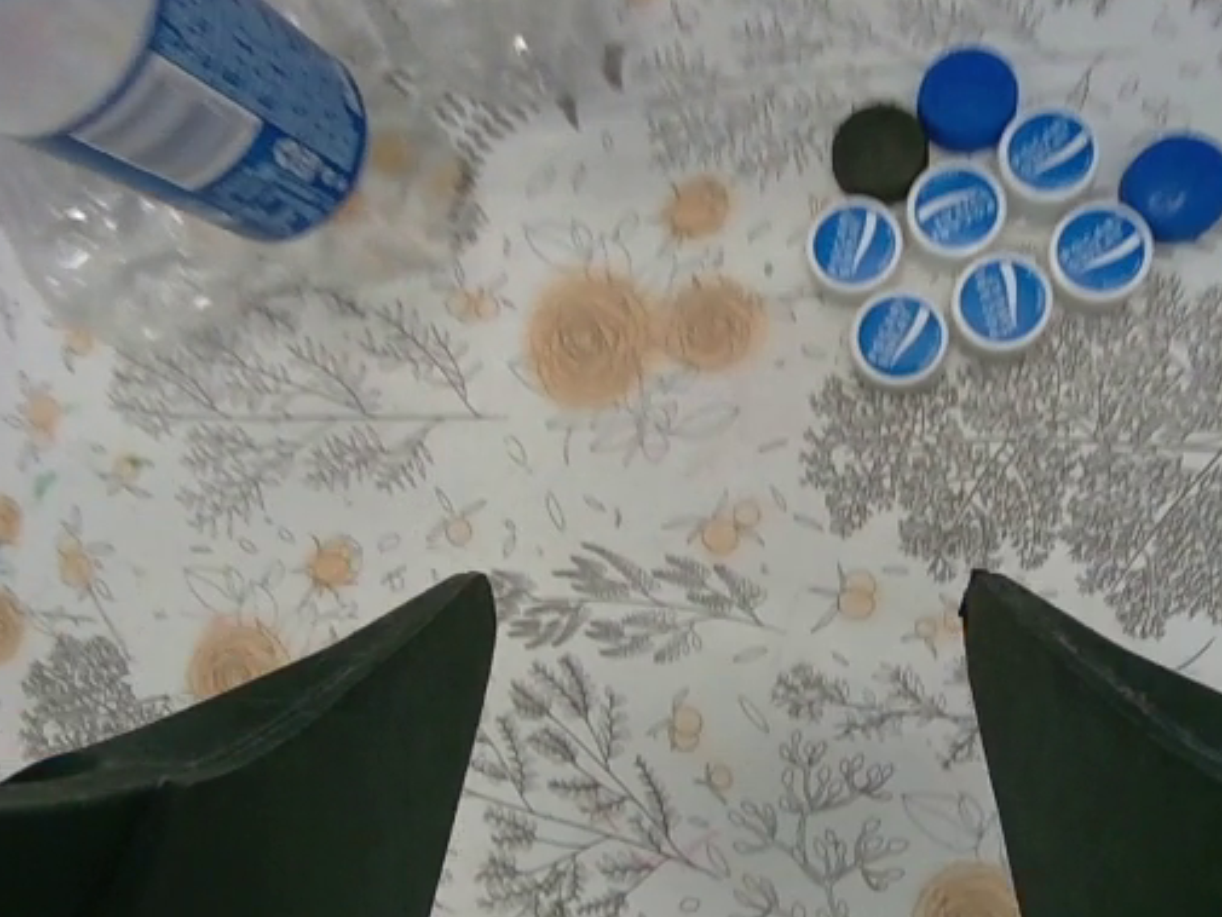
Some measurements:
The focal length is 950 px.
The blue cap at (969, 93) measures 3 centimeters across.
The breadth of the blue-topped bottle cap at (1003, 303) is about 3 centimeters.
